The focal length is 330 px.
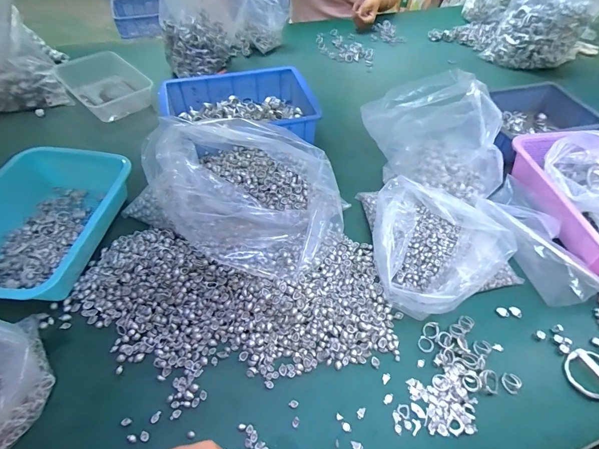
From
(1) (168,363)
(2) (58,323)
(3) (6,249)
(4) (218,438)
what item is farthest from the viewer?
(3) (6,249)

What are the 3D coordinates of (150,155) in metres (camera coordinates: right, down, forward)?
(-0.213, -0.099, 0.479)

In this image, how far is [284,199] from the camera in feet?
1.685

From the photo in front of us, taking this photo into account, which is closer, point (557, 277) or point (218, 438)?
point (218, 438)

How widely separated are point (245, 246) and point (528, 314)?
0.424 m

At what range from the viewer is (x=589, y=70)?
0.925 m

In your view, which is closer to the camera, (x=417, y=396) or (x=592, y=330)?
(x=417, y=396)

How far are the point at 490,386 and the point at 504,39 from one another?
3.009ft

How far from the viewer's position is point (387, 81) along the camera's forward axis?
896mm

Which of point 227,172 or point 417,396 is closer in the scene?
point 417,396

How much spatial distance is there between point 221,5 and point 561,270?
2.810 ft

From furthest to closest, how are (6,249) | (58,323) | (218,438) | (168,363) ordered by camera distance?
(6,249) > (58,323) > (168,363) > (218,438)

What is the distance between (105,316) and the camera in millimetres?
474

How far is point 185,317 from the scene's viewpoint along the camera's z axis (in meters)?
0.460

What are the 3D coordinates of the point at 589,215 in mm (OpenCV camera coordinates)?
(477, -14, 526)

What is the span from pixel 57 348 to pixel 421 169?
622 millimetres

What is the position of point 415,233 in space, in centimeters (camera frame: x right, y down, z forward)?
(18.1, 1.3, 50.7)

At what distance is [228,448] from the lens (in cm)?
37.1

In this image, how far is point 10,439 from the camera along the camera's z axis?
1.249ft

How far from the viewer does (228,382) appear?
0.417 metres

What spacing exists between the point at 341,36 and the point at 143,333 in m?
0.933

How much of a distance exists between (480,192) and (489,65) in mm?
580

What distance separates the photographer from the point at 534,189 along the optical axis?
0.560 meters
